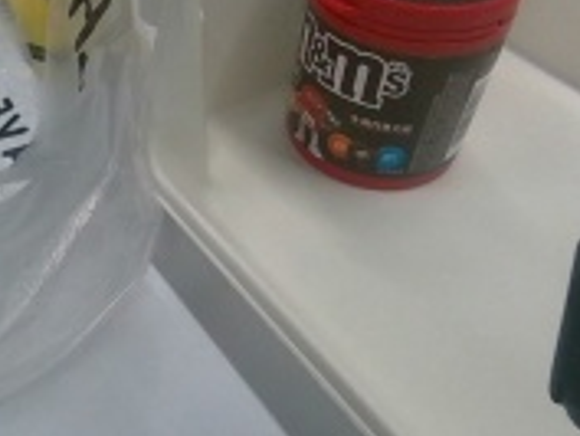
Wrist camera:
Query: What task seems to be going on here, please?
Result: Possibly picking up or placing packaged items
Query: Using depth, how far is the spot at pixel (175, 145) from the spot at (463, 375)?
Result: ~4.3 inches
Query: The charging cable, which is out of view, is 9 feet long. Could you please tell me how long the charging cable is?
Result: The charging cable is 9 feet long.
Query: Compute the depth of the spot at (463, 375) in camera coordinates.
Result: ~8.6 inches
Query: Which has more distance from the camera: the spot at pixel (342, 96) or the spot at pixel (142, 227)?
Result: The spot at pixel (342, 96)
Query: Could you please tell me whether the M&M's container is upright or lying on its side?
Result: The M&M's container is upright.
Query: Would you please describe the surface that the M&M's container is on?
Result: It is on a smooth white surface with a raised edge.
